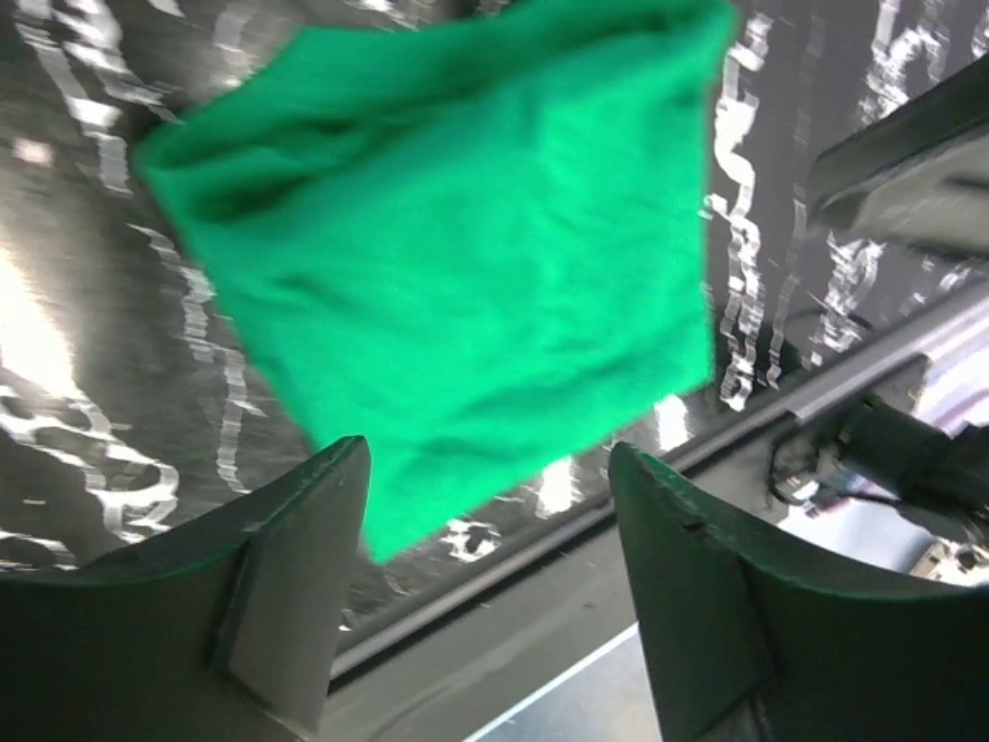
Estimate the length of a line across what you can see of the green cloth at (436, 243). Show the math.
True size ≈ 21.2 cm
Endpoints: (247, 351), (707, 90)
Size in pixels = √((707 − 247)² + (351 − 90)²) = 529 px
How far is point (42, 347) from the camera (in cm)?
20.0
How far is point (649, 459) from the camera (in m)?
0.13
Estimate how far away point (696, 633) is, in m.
0.09
